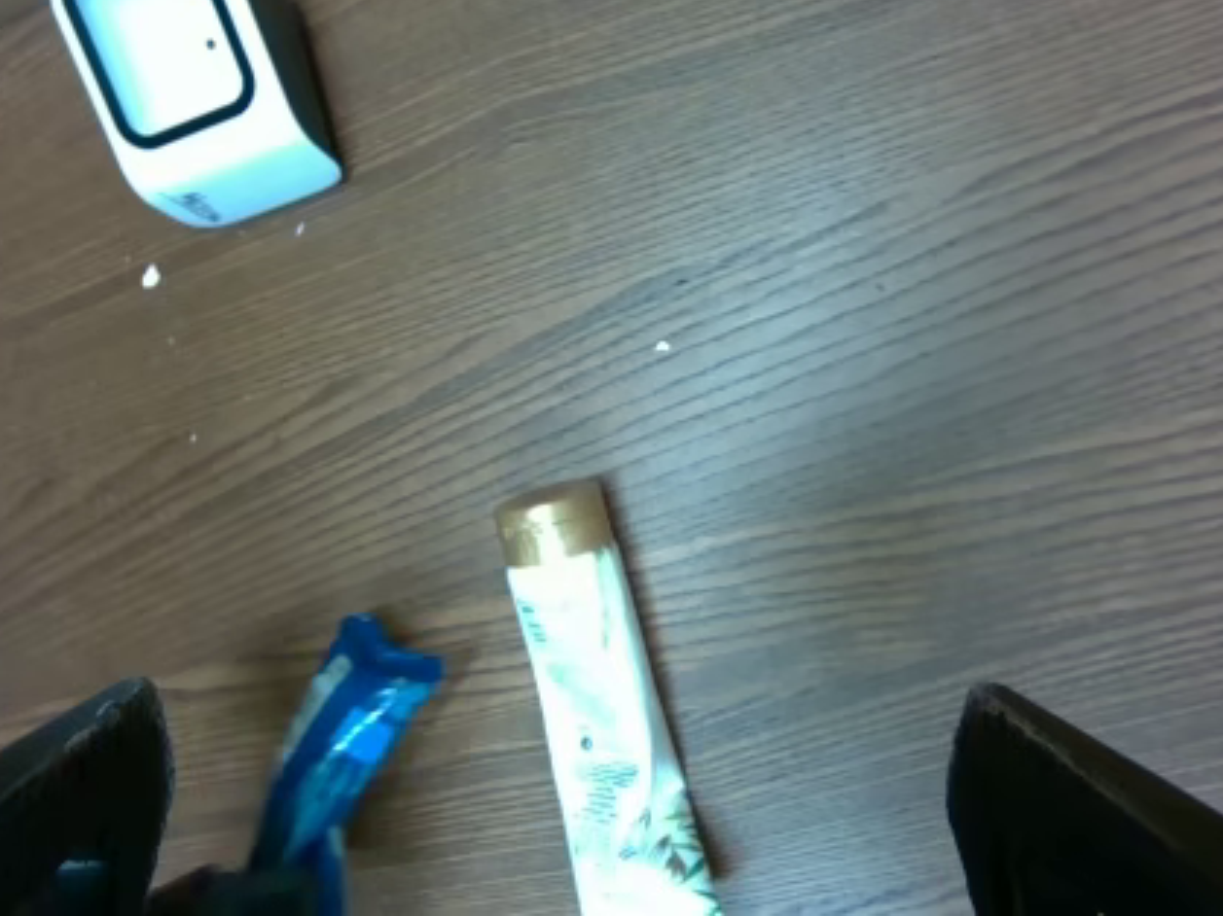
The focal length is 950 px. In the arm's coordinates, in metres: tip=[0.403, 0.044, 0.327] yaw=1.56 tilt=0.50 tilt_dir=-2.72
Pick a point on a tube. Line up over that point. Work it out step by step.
Tube: pixel (637, 856)
Going straight down, the gripper lands at: (729, 485)
Gap right in the picture ≈ -0.035 m
Gap up in the picture ≈ -0.151 m
Picture right, in the arm's axes = (cos(yaw), sin(yaw)) = (cos(1.56), sin(1.56)) = (0.011, 1.000)
Picture up, in the arm's axes = (-sin(yaw), cos(yaw)) = (-1.000, 0.011)
Move = gap right · picture right + gap up · picture up = -0.035 · (0.011, 1.000) + (-0.151) · (-1.000, 0.011) = (0.151, -0.037) m
Target = tip + move = (0.403, 0.044) + (0.151, -0.037) = (0.554, 0.007) m
Length of the move = √(0.151² + (-0.037)²) = 0.155 m
Already lined up (within 0.02 m)? 0.155 ≥ 0.02, so no
